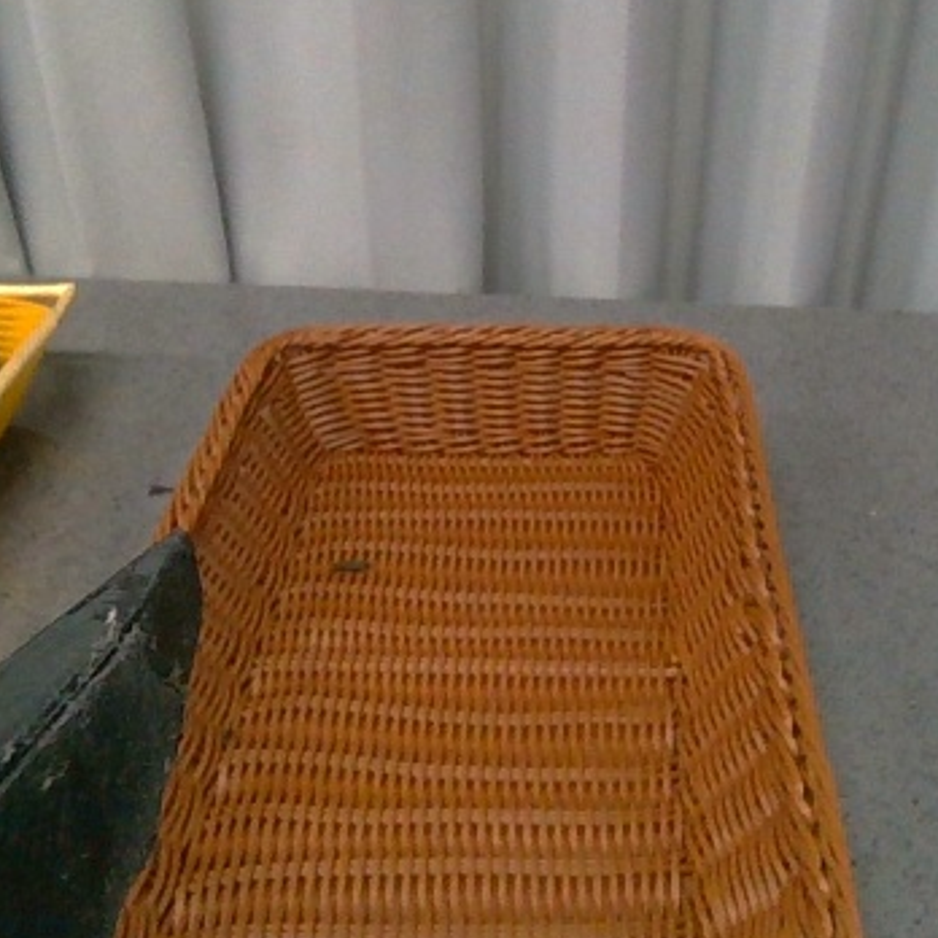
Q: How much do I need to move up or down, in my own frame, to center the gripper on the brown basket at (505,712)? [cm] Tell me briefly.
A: 26.7 centimeters down in the wrist view.
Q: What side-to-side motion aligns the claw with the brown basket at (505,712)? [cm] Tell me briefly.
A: It's 1.9 centimeters to the left.
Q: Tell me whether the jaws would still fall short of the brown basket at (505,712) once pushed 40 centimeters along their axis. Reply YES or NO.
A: NO
